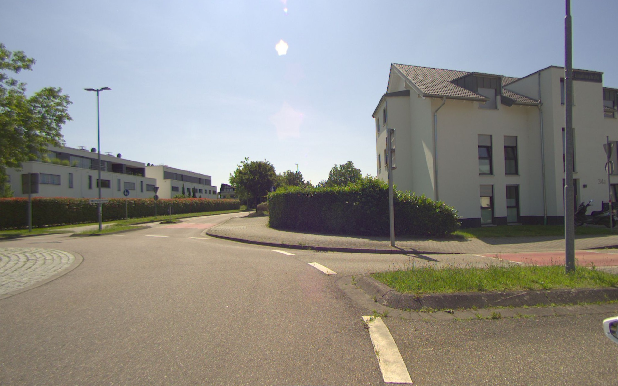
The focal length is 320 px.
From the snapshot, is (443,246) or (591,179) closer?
(443,246)

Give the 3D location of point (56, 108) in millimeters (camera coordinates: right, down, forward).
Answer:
(-16534, -5402, 20586)

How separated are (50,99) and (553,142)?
30574 millimetres

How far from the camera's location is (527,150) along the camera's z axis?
19.0 meters

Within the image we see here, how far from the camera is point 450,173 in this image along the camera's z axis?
57.7ft

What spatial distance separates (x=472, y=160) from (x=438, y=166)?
229cm

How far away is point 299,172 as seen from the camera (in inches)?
3141

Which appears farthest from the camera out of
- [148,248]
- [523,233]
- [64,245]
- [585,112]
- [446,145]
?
[585,112]

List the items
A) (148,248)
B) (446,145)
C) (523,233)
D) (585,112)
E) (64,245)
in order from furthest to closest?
1. (585,112)
2. (446,145)
3. (523,233)
4. (64,245)
5. (148,248)

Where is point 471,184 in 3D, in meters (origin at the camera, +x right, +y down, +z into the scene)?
(9.06, -0.61, 17.97)

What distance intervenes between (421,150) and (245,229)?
435 inches

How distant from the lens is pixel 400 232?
1360 centimetres

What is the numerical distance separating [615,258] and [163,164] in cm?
6679

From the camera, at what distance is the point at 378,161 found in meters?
24.4

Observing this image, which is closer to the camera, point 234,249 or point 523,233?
point 234,249

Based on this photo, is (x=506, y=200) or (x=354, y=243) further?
(x=506, y=200)

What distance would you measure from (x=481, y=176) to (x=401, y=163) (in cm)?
495

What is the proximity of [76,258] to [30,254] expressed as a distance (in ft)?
6.00

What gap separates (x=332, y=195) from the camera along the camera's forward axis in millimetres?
14596

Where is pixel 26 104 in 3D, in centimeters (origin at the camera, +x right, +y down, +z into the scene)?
(-1841, -566, 2047)

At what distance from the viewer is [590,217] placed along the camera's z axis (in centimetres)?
1629

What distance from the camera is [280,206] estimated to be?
56.1ft

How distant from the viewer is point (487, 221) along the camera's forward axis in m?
18.4
